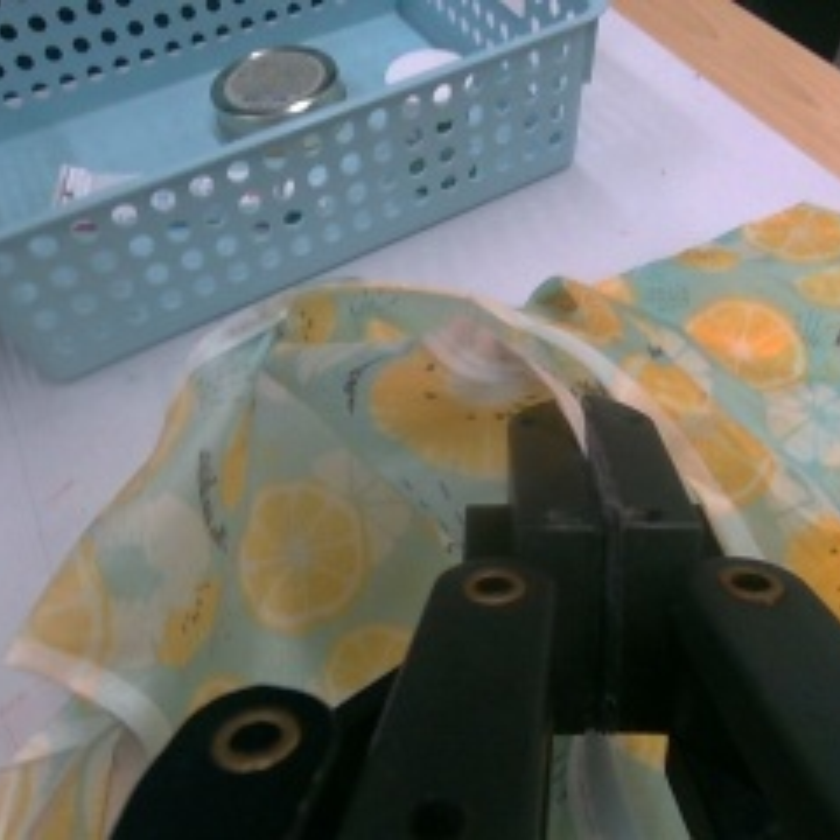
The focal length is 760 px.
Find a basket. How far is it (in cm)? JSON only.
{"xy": [50, 92], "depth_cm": 41.4}
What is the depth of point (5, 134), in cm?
41.4
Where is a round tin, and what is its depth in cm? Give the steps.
Position in the image: (278, 82)
Endpoints: (215, 106), (330, 63)
Apparent size = sqrt((330 - 215)^2 + (106 - 63)^2) = 123 px
Real size: about 6.4 cm
Depth = focal length * real size / apparent size = 760 * 6.4 / 123 = 39.5 cm
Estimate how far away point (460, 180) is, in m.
0.356
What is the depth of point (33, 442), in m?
0.306
